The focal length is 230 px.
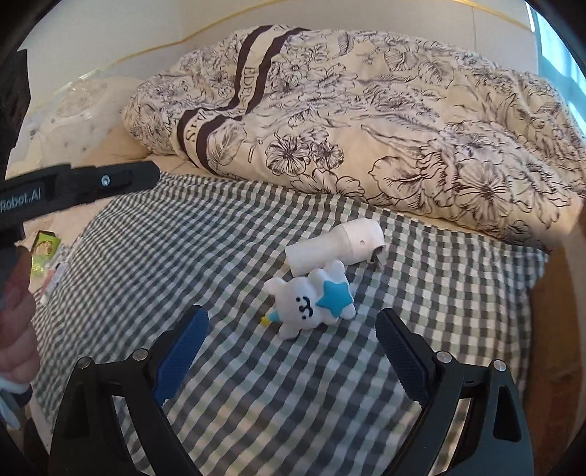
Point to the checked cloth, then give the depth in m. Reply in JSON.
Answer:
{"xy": [220, 256], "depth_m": 0.264}

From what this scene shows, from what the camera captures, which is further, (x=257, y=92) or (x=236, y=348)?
(x=257, y=92)

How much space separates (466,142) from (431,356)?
0.964ft

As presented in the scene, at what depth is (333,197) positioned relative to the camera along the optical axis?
0.280 m

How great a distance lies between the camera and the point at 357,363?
0.156 m

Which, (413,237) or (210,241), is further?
(210,241)

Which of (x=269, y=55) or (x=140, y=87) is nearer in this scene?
(x=269, y=55)

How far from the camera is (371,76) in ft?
1.262

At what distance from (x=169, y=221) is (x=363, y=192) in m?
0.311

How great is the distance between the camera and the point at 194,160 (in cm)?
42.1

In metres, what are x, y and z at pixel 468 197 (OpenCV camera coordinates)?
(0.208, -0.057, 0.204)

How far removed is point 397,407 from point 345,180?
0.830 feet

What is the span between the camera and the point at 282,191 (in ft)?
1.063

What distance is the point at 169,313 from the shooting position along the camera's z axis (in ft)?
0.704

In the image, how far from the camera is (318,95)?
0.419 metres

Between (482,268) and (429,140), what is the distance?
0.553 ft

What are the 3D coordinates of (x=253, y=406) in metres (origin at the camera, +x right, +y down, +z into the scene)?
(-0.030, 0.123, 0.141)

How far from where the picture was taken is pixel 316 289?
0.555 ft

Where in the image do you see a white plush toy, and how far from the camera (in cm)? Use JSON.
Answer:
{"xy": [311, 302], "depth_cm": 16.9}
